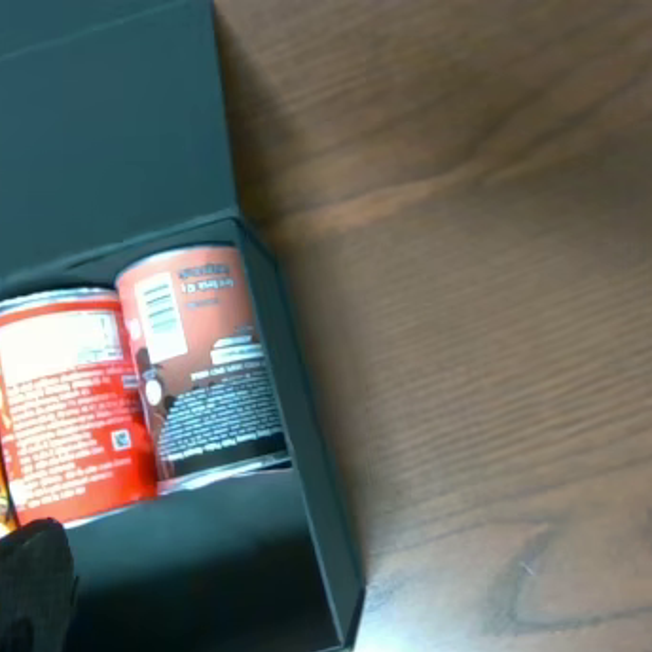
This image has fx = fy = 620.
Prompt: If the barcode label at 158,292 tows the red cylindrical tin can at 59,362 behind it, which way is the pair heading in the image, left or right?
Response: Right

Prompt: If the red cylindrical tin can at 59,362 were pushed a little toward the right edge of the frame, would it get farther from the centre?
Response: No

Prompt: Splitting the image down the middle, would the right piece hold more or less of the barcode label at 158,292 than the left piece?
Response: Less

